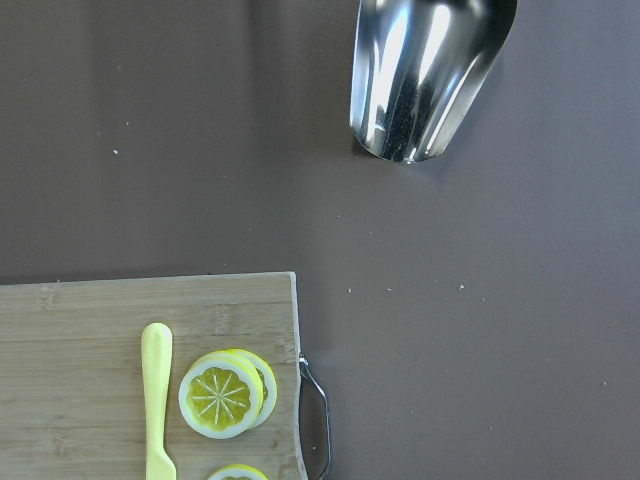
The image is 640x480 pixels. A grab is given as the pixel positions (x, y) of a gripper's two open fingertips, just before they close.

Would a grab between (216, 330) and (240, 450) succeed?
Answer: Yes

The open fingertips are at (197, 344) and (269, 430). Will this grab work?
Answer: Yes

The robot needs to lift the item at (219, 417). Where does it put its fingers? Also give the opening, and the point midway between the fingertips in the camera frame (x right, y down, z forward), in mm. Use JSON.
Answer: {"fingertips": [[182, 354], [276, 429]], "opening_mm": 87, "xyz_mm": [-67, 111, 335]}

